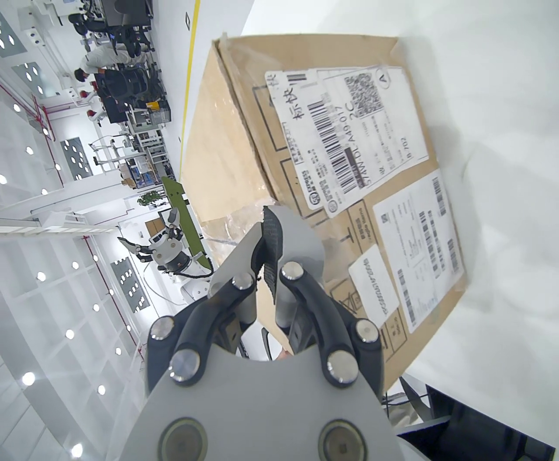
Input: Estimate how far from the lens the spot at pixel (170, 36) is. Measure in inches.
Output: 96.7 in
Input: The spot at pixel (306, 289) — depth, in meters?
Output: 0.078 m
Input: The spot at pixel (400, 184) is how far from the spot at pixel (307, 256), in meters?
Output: 0.103 m
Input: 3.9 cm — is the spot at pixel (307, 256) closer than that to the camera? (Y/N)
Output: N
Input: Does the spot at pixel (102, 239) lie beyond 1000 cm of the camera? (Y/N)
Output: N
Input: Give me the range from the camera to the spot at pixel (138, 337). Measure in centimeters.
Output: 604.7 cm
